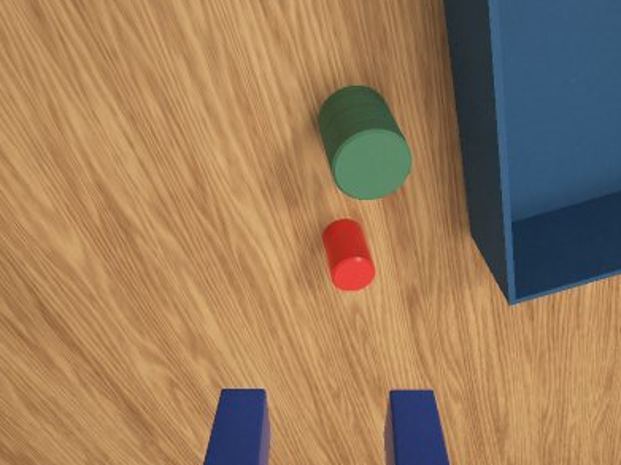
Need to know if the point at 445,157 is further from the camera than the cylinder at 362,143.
yes
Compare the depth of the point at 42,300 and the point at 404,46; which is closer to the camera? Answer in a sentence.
It looks like the point at 404,46 is nearer.
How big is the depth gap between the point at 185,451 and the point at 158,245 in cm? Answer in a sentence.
The point at 185,451 is farther by 13.5 cm.
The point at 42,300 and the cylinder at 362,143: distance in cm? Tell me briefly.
Somewhere around 24.2 cm.
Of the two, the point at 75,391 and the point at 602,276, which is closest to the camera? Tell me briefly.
The point at 602,276, I think.
